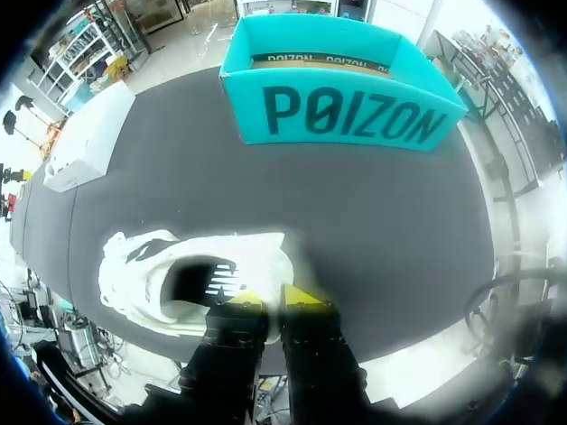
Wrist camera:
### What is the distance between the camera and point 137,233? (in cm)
Somewhere near 29.0 centimetres.

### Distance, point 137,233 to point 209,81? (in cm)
My estimate is 40.5 centimetres.

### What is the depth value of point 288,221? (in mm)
Maybe 292 millimetres.

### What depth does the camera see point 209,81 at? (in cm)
Estimated at 38.4 centimetres.

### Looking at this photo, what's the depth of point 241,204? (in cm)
Looks like 30.0 centimetres.

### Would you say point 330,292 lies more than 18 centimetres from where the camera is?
yes

